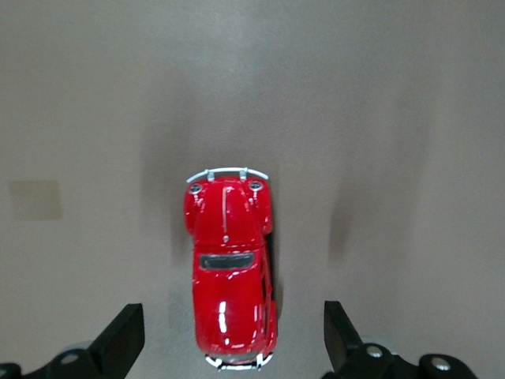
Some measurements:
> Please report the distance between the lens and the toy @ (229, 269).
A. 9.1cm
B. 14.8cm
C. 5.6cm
B
